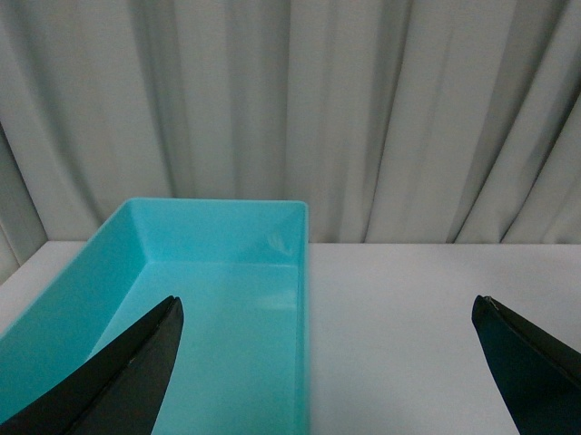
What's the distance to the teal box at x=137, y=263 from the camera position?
approx. 49.4 centimeters
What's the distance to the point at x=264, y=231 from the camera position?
approx. 48.6 centimeters
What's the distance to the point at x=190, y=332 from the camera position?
approx. 41.1 centimeters
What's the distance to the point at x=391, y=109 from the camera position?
approx. 45.0 centimeters
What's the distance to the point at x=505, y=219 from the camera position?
approx. 56.2 centimeters
